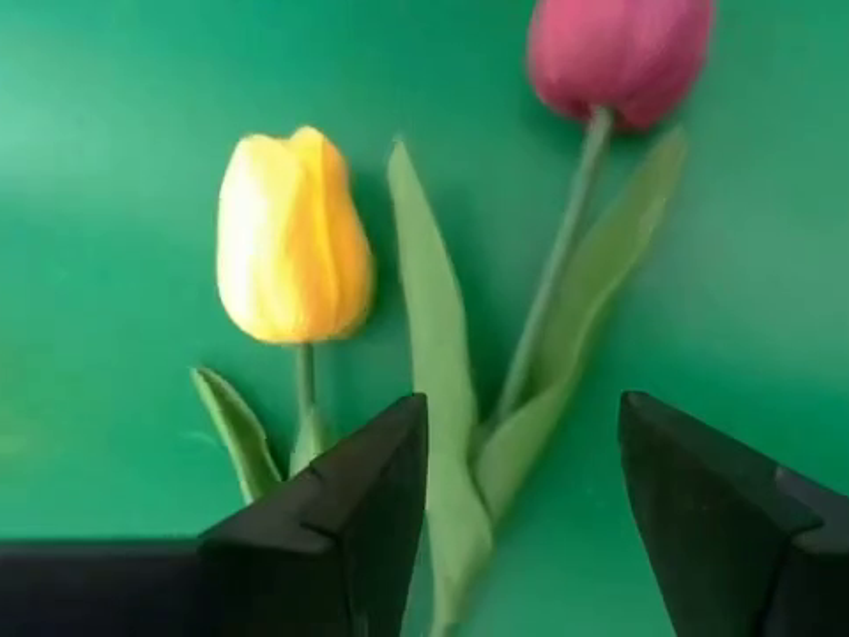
If the dark red tulip at x=616, y=52 and the yellow tulip at x=292, y=237 were packed into a tray keeping their left-to-right order from the photo, which end would the yellow tulip at x=292, y=237 go in, left or right?
A: left B: right
Answer: A
To get the yellow tulip at x=292, y=237 farther from the gripper, should someone slide it right or left in the camera image?
A: right B: left
Answer: B
Want the dark red tulip at x=616, y=52 closer to the image centre? Push it from which side, right or left?
A: left B: right
Answer: B
